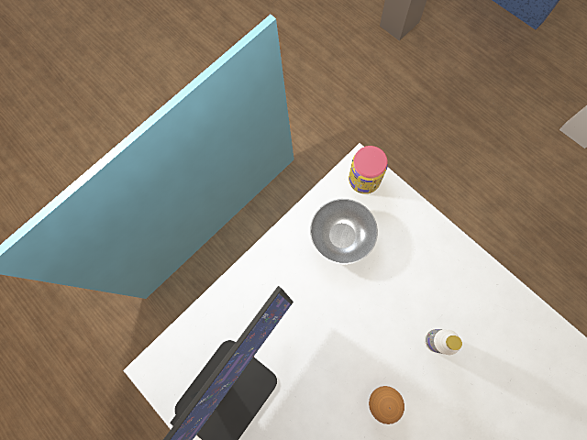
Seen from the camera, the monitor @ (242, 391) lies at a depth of 96.5 cm.
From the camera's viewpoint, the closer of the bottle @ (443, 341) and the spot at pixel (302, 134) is the bottle @ (443, 341).
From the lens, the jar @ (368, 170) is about 97.0 cm away.
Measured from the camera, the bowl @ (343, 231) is 106.1 cm away.
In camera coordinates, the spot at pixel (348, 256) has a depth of 103.2 cm.
